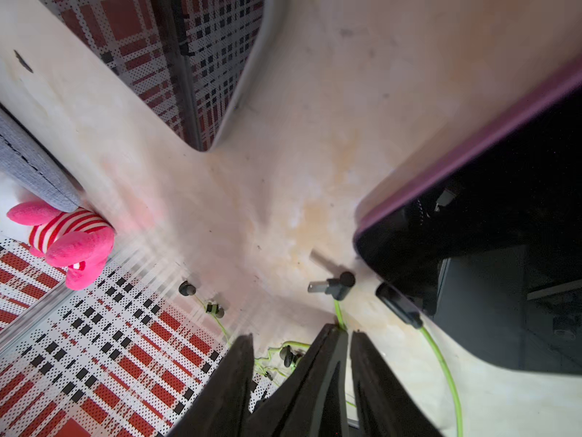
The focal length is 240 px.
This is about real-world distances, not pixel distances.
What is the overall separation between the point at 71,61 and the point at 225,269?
0.163 metres

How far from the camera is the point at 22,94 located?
0.209 meters

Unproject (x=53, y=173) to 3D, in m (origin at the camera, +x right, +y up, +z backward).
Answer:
(-0.254, 0.045, -0.270)

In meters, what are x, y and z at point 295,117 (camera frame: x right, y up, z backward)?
(0.002, 0.031, -0.079)

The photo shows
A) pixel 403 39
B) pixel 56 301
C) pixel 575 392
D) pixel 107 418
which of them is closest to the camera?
pixel 403 39

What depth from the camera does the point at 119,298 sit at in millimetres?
777

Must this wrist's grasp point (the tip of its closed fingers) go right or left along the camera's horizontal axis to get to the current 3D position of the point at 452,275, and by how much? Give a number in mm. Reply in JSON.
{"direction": "right", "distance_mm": 49}

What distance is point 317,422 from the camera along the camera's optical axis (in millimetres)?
121

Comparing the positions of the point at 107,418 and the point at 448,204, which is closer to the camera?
the point at 448,204

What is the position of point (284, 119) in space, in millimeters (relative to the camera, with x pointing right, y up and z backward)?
(-2, 31, -82)

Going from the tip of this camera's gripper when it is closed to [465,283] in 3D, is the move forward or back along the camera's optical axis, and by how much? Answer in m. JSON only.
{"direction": "back", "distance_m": 0.018}

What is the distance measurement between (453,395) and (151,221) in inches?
10.75

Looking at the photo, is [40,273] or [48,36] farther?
[40,273]

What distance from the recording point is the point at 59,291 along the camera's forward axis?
731 mm

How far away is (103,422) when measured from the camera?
642 mm

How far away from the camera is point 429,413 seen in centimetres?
18.6

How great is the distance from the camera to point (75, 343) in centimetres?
70.3

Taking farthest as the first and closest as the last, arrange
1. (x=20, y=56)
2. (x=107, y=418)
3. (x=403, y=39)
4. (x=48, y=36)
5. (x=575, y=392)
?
(x=107, y=418)
(x=20, y=56)
(x=48, y=36)
(x=575, y=392)
(x=403, y=39)

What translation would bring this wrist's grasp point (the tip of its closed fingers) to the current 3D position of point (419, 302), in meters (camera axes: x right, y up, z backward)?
(0.047, 0.018, 0.000)

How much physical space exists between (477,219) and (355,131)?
3.9 cm

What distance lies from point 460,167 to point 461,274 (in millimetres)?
37

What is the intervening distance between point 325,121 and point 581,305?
0.271 feet

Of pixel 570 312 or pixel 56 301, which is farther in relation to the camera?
pixel 56 301

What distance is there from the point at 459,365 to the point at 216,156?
15.5 centimetres

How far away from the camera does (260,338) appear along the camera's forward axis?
0.340 metres

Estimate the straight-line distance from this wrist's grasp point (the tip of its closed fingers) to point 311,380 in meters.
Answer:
0.051

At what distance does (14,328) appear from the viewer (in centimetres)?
66.8
